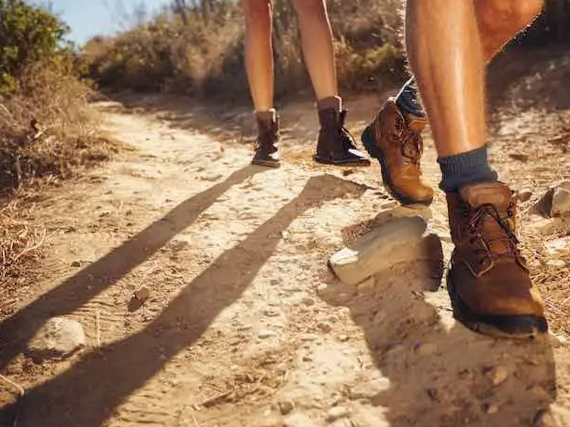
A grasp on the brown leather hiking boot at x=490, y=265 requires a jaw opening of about 10 centimetres.
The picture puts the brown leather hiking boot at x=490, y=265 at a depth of 73 centimetres.
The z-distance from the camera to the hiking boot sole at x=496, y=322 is 69 centimetres.
